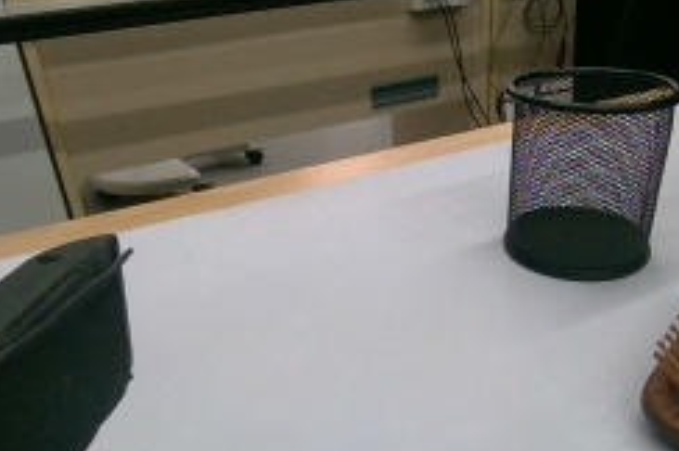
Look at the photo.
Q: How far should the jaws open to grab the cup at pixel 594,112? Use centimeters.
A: 7.7 centimeters.
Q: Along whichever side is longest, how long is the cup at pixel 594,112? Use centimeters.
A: 12.5 centimeters.
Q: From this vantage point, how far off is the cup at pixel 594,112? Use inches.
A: 11.4 inches.
